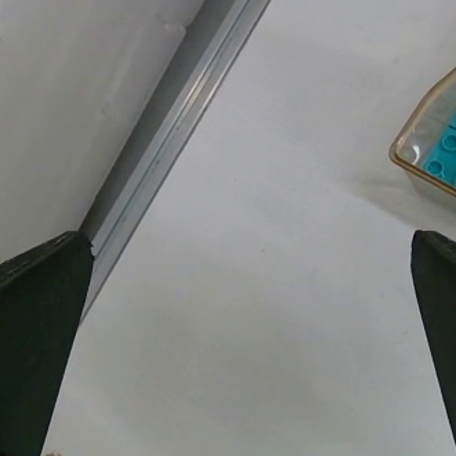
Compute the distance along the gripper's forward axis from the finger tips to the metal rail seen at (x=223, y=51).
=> It's 24.3 cm.
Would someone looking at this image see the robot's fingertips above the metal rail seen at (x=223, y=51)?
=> No.
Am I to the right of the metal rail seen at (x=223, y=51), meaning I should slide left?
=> yes
